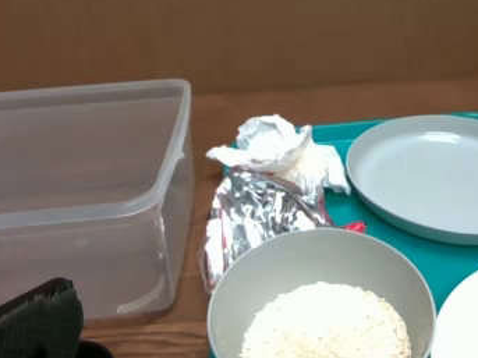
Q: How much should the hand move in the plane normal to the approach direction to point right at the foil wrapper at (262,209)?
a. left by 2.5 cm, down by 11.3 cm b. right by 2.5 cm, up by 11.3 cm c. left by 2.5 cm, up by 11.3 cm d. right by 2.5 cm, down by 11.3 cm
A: a. left by 2.5 cm, down by 11.3 cm
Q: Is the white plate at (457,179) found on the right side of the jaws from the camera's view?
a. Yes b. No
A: a. Yes
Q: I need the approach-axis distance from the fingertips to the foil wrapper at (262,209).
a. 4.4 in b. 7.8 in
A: b. 7.8 in
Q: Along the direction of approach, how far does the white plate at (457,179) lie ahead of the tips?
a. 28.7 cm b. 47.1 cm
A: a. 28.7 cm
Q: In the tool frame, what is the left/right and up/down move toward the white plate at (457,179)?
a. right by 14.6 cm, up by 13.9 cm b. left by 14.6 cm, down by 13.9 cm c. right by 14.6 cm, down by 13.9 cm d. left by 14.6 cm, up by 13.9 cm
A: c. right by 14.6 cm, down by 13.9 cm
